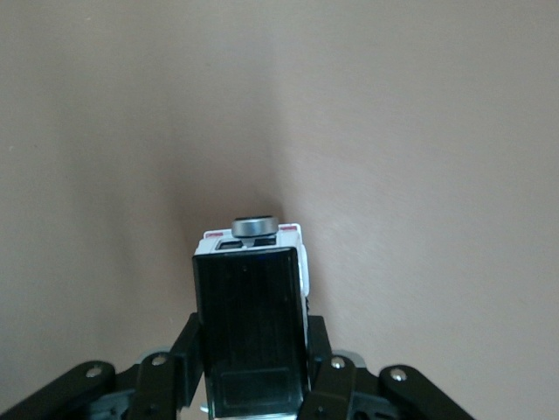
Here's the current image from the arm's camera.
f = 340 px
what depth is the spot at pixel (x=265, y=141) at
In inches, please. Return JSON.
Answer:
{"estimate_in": 7.9}
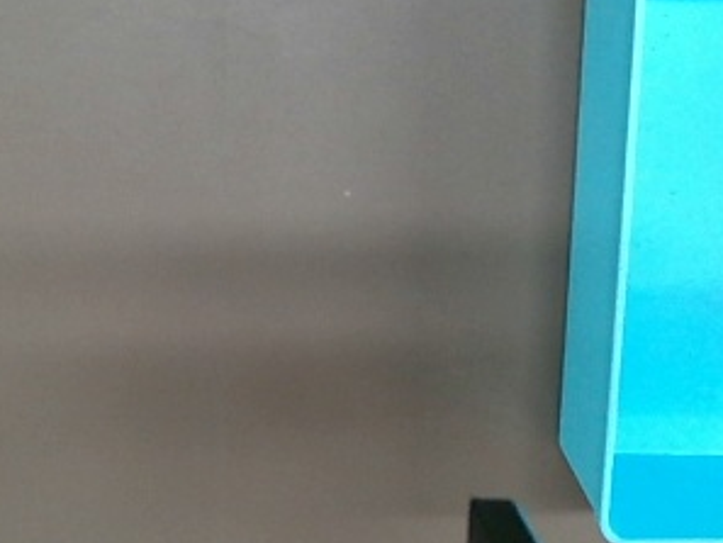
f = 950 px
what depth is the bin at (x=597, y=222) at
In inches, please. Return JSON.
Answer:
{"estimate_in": 21.7}
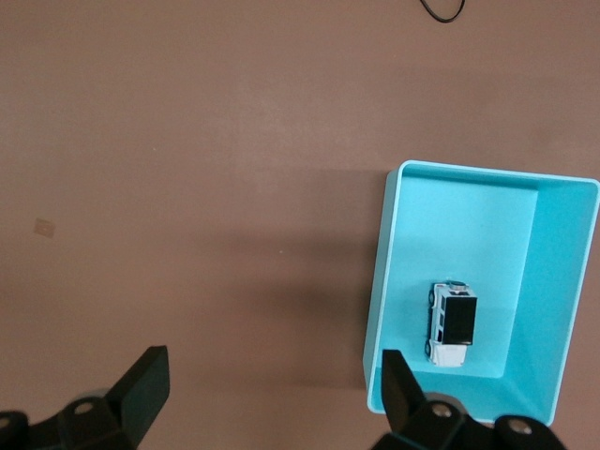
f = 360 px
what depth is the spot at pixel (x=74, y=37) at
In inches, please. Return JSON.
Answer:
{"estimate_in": 19.5}
